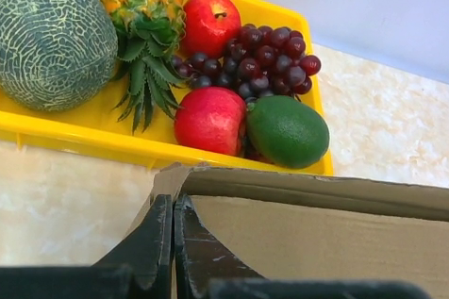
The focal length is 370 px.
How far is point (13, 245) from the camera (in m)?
0.314
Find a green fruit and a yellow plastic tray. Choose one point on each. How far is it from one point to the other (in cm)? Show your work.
Green fruit: pixel (287, 132), depth ≈ 32.8 cm
Yellow plastic tray: pixel (88, 130), depth ≈ 31.2 cm
Difference across the image ≈ 17.4 cm
Depth difference = 32.8 − 31.2 = 1.6 cm
Total distance = √(difference across the image² + depth difference²) = √(17.4² + 1.6²) = 17.5 cm
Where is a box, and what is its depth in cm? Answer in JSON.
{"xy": [295, 226], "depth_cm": 20.5}
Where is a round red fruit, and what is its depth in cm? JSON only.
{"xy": [211, 15], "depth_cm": 41.6}
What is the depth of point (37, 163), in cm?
35.1
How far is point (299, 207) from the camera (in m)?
0.208
